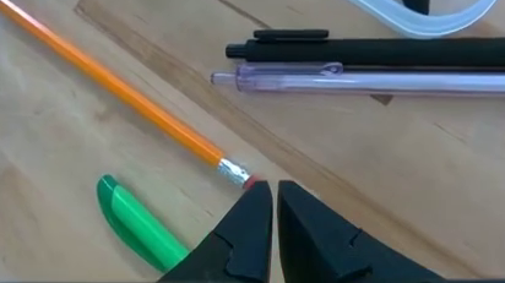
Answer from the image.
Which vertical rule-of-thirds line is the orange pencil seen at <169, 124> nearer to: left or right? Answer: Left.
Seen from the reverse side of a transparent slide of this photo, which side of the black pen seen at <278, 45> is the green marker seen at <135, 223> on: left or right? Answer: Right.
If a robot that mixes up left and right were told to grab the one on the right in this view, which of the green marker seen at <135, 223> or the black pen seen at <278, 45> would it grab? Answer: The green marker.
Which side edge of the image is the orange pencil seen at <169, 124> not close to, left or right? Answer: Right.
